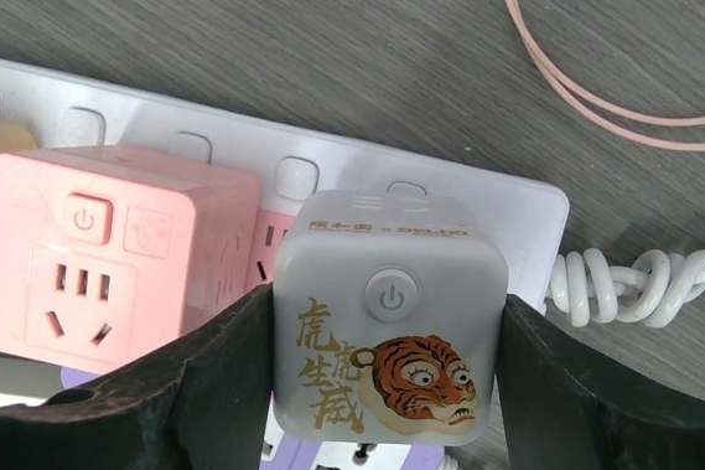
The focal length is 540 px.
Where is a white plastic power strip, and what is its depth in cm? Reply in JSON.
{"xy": [76, 110], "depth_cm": 20.0}
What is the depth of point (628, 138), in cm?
20.8
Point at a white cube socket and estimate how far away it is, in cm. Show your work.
Pixel: (389, 266)
Opposite edges: (275, 314), (499, 322)
Size in pixels = √((499 - 275)² + (322 - 314)²) = 224 px
Physical size ≈ 5.4 cm
Distance = focal length · physical size / size in pixels = 540 · 5.4 / 224 = 13.0 cm
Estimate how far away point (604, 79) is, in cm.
22.1
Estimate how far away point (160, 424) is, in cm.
7.6
